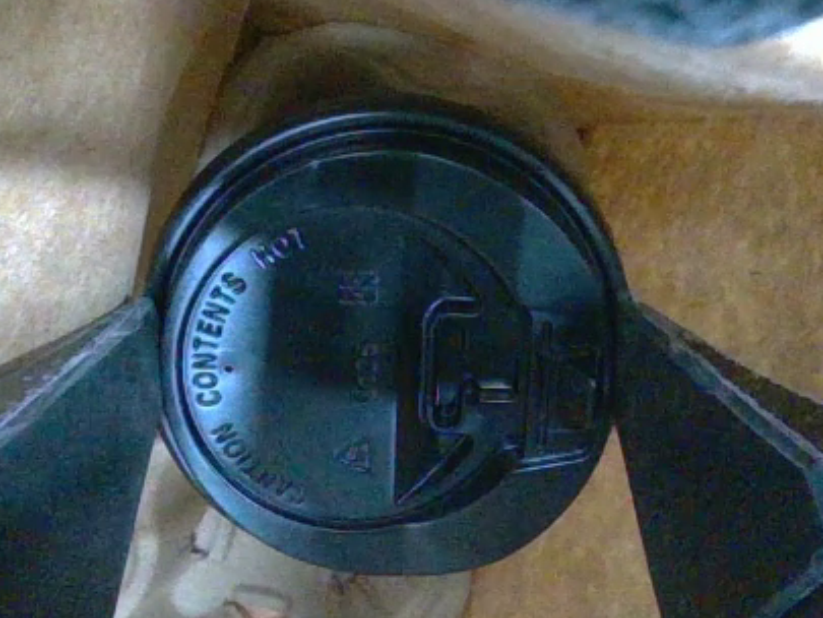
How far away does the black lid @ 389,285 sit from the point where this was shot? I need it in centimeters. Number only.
14.0

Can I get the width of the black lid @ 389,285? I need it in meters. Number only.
0.072

